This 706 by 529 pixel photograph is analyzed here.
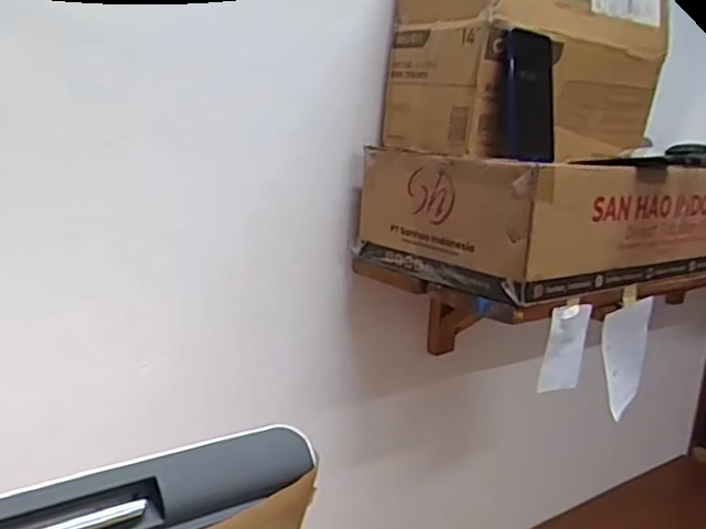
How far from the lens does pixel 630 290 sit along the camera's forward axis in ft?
2.827

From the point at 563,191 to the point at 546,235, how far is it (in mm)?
51

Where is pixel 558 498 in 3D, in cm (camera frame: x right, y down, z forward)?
(42.2, 48.0, 136.8)

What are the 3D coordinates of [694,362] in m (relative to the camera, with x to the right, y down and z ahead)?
(0.843, 0.241, 1.649)

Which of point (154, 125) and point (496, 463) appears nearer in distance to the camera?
point (154, 125)

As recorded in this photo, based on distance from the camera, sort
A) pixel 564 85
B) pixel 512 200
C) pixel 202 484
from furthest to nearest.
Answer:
pixel 564 85, pixel 512 200, pixel 202 484

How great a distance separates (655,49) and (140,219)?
0.737m

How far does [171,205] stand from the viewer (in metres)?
0.889

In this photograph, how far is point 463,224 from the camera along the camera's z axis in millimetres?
772

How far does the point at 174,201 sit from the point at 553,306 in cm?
50.1

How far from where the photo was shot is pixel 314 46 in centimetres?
84.8

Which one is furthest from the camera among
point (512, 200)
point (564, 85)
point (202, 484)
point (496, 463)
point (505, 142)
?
point (496, 463)

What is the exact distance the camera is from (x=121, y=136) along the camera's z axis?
2.848 ft

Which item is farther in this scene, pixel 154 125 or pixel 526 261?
pixel 154 125

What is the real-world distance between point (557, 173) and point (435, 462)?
89.3 cm

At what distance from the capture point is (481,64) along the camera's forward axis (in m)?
0.780

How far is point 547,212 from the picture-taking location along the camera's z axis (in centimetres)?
71.7

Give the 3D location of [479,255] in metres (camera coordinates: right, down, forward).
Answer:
(0.143, -0.011, 0.757)

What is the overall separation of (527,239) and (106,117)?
550 mm

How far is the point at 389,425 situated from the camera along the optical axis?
4.820 ft

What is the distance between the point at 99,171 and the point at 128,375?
0.291 meters

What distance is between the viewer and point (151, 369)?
949 millimetres
